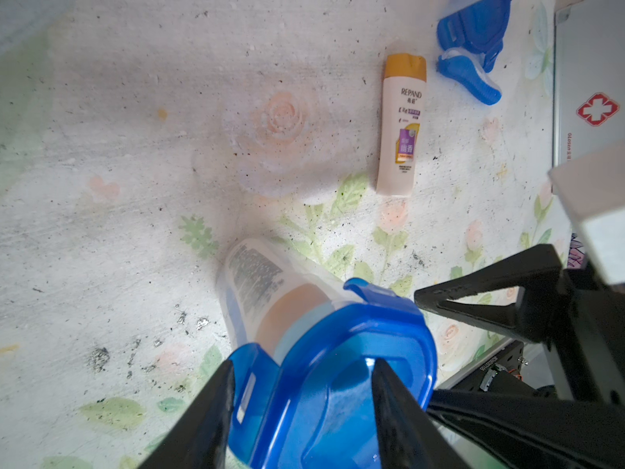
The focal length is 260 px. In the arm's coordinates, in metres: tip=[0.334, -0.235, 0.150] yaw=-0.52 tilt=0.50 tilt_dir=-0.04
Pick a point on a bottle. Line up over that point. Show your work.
Bottle: pixel (405, 80)
Where the gripper would land: (307, 376)
Offset right in the image ≈ 0.155 m
Offset up in the image ≈ 0.134 m
Image right, in the arm's axes = (cos(yaw), sin(yaw)) = (cos(-0.52), sin(-0.52)) = (0.868, -0.497)
Image up, in the arm's axes = (-sin(yaw), cos(yaw)) = (0.497, 0.868)
Move = offset right · image right + offset up · image up = 0.155 · (0.868, -0.497) + 0.134 · (0.497, 0.868) = (0.201, 0.039) m
Target = tip + move = (0.334, -0.235) + (0.201, 0.039) = (0.535, -0.196) m
Length of the move = √(0.201² + 0.039²) = 0.205 m
Lined up already (within 0.02 m)? 0.205 ≥ 0.02, so no
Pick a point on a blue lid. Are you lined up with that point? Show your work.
Blue lid: pixel (472, 30)
Where the gripper would land: (307, 376)
Offset right in the image ≈ 0.262 m
Offset up in the image ≈ 0.195 m
Image right, in the arm's axes = (cos(yaw), sin(yaw)) = (cos(-0.52), sin(-0.52)) = (0.868, -0.497)
Image up, in the arm's axes = (-sin(yaw), cos(yaw)) = (0.497, 0.868)
Move = offset right · image right + offset up · image up = 0.262 · (0.868, -0.497) + 0.195 · (0.497, 0.868) = (0.324, 0.039) m
Target = tip + move = (0.334, -0.235) + (0.324, 0.039) = (0.658, -0.196) m
Length of the move = √(0.324² + 0.039²) = 0.326 m
Lined up (within 0.02 m)? 0.326 ≥ 0.02, so no
